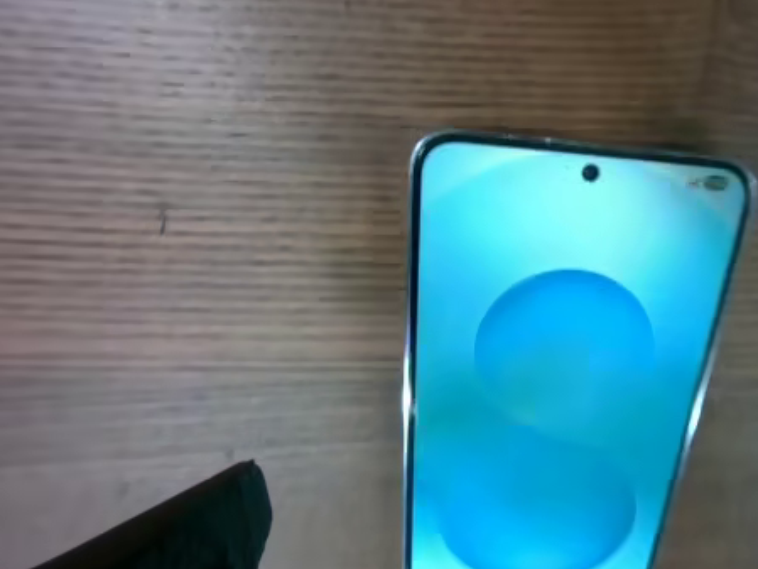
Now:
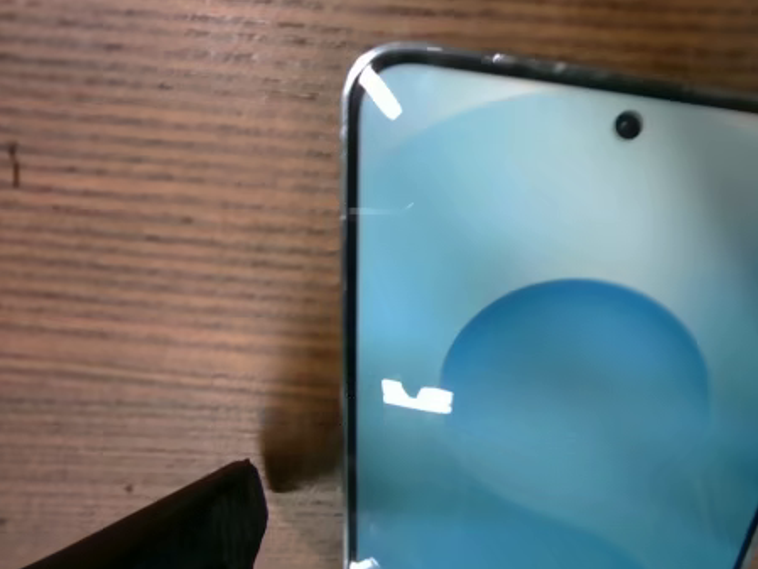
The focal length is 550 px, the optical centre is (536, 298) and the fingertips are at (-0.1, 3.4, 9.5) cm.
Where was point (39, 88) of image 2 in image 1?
[185, 164]
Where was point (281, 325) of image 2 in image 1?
[352, 318]
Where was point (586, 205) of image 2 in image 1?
[567, 224]
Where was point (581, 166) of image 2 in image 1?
[563, 200]
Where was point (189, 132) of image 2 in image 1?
[291, 188]
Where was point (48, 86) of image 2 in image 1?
[191, 163]
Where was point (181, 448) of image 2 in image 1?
[274, 417]
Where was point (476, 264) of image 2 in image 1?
[496, 266]
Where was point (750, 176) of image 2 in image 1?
[664, 200]
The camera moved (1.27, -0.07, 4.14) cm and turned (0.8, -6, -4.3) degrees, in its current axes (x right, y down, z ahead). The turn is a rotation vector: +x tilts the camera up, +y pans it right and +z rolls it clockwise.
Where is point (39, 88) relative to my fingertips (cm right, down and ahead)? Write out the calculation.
Same point in image 1: (185, 164)
Lens distortion: small
Corrected for the turn = (185, 164) rotated by (-0.8, 6, 4.3) degrees = (272, 157)
Shift in x = 272 - 39 = 233 px
Pixels from centre = 272 - 536 = -264 px
Depth = (focal length * move right - pixels from centre * move ahead) / shift = (550 * 1.27 - (-264) * 4.14) / 233 = (698.5 - (-1092.96)) / 233 = 1791.46 / 233 = 7.7 cm
Right of the camera = (x - centre x) * depth / focal length = (39 - 536) * 7.7 / 550 = -7.0 cm
Down from the camera = (y - centre y) * depth / focal length = (88 - 298) * 7.7 / 550 = -2.9 cm
Offset = (right, down, depth) - fingertips = (-7.0, -2.9, 7.7) - (-0.1, 3.4, 9.5) = (-6.9, -6.3, -1.8) cm
Between the fingers? no
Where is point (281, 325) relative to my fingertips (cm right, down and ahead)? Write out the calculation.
Same point in image 1: (352, 318)
Lens distortion: small
Corrected for the turn = (352, 318) rotated by (-0.8, 6, 4.3) degrees = (413, 314)
Shift in x = 413 - 281 = 132 px
Pixels from centre = 413 - 536 = -123 px
Depth = (focal length * move right - pixels from centre * move ahead) / shift = (550 * 1.27 - (-123) * 4.14) / 132 = (698.5 - (-509.22)) / 132 = 1207.72 / 132 = 9.1 cm
Right of the camera = (x - centre x) * depth / focal length = (281 - 536) * 9.1 / 550 = -4.2 cm
Down from the camera = (y - centre y) * depth / focal length = (325 - 298) * 9.1 / 550 = 0.4 cm
Offset = (right, down, depth) - fingertips = (-4.2, 0.4, 9.1) - (-0.1, 3.4, 9.5) = (-4.1, -3.0, -0.4) cm
Between the fingers? no
